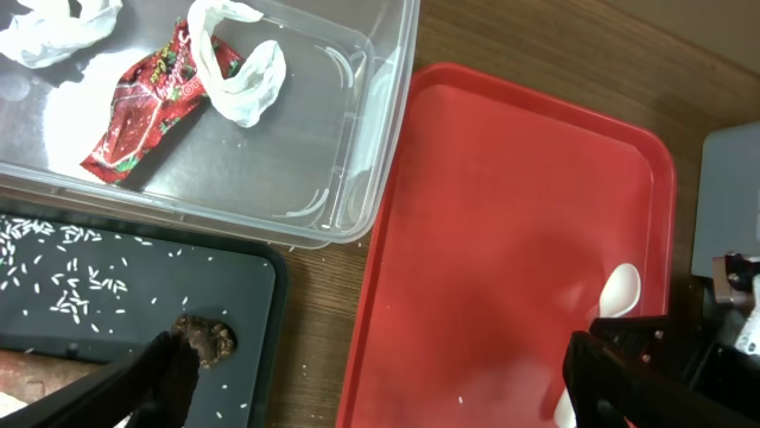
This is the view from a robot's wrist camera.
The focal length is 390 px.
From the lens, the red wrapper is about 27.2 cm away.
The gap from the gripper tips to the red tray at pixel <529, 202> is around 30.2 cm.
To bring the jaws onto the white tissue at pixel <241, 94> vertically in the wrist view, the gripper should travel 2.8 cm up.
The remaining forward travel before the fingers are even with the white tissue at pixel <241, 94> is 21.6 cm.
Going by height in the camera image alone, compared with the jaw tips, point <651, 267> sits higher.
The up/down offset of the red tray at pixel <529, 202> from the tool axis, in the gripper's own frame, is 7.5 cm down.
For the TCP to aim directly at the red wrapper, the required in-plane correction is 15.7 cm to the left and 3.0 cm up.
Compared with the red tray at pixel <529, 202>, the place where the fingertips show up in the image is lower.
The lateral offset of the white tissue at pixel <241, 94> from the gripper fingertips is 10.0 cm to the left.
